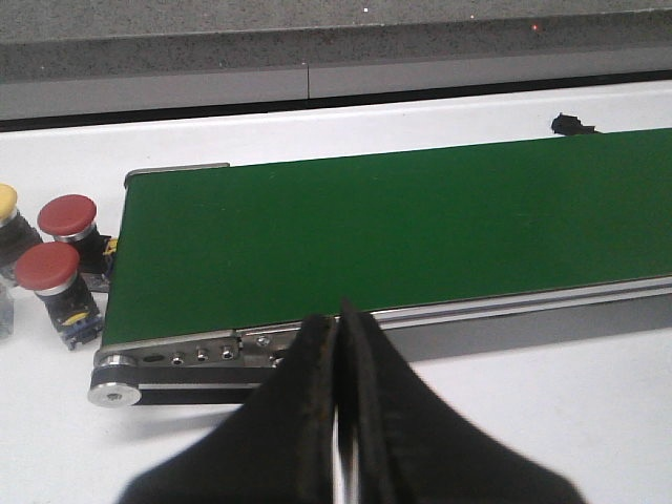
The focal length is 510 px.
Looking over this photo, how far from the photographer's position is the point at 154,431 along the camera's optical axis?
336 mm

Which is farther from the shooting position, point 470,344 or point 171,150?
point 171,150

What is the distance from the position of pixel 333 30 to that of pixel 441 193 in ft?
0.739

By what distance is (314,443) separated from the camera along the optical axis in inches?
2.64

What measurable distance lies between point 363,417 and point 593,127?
0.564 meters

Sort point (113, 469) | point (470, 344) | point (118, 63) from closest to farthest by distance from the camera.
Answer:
point (113, 469)
point (470, 344)
point (118, 63)

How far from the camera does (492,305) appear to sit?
0.329 metres

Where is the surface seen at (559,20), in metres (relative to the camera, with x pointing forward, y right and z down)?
(0.542, 0.232, -0.217)

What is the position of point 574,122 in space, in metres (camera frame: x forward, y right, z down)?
(0.551, 0.253, -0.113)

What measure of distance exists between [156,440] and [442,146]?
37.9cm

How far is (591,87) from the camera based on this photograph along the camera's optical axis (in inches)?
24.38

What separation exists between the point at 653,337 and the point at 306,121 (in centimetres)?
38.0

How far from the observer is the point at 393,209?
379 millimetres

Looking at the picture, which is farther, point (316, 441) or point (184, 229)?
point (184, 229)

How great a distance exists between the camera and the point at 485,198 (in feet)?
1.270

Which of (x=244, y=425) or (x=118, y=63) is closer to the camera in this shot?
(x=244, y=425)

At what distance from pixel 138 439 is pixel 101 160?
0.292 metres

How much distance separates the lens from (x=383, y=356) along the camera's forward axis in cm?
9.5

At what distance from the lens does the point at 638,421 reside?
0.344 metres

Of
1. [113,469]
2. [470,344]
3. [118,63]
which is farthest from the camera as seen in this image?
[118,63]

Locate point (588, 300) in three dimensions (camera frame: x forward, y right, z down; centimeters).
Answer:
(34.3, 16.6, 4.8)

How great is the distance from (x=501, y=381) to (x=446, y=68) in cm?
35.6

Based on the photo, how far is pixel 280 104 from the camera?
1.891 feet
